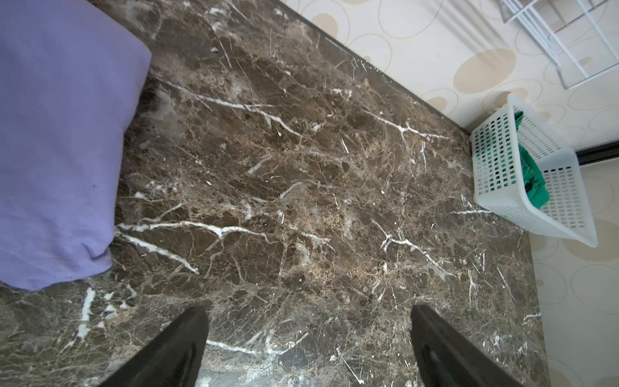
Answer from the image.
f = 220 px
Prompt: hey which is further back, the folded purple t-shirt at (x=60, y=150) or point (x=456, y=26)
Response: point (x=456, y=26)

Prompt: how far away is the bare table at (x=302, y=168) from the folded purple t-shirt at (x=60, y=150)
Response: 0.245 metres

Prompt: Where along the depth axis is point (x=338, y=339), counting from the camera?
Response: 0.296 metres

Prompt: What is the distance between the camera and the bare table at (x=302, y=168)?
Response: 0.326 metres

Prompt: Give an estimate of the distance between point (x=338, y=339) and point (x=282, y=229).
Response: 0.160 metres

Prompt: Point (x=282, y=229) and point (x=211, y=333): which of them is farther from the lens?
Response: point (x=282, y=229)

